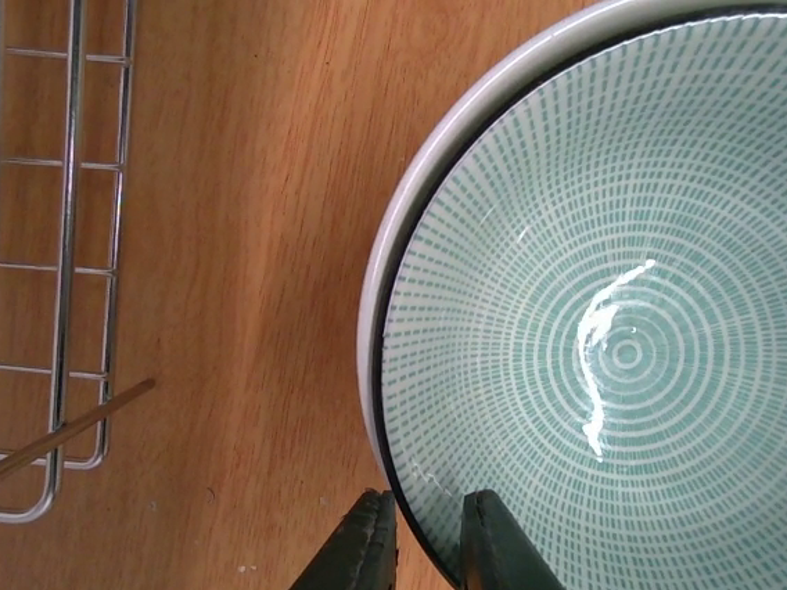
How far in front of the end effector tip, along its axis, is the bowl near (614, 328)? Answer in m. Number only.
0.055

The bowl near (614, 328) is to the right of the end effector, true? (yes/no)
yes

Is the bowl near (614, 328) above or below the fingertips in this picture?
above

